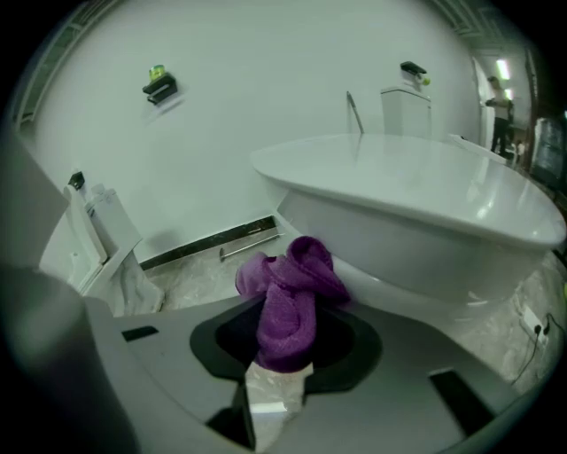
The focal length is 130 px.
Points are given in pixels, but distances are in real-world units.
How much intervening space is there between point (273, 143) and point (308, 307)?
0.815 m

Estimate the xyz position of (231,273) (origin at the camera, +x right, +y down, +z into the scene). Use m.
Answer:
(-0.298, 0.255, 0.680)

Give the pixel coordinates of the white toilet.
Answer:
[417,213]

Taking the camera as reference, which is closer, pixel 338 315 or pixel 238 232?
pixel 338 315

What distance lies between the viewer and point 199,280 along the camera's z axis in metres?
0.683

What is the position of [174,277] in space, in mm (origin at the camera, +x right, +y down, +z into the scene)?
(-792, 355, 750)

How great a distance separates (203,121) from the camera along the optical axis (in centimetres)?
54.9

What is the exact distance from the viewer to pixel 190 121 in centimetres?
52.6

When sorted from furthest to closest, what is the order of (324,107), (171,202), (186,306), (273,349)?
1. (171,202)
2. (324,107)
3. (186,306)
4. (273,349)

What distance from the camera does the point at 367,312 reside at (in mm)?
66

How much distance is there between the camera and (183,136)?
0.559 m

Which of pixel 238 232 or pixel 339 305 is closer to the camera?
pixel 339 305

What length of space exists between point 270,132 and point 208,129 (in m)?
0.348

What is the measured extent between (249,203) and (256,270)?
2.621ft

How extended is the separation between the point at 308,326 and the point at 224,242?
99.2cm

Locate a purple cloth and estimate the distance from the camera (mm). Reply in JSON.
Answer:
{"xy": [289, 289], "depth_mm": 92}

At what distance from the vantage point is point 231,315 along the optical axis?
0.065 metres

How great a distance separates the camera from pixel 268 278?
9.7 cm

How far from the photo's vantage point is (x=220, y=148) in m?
0.647
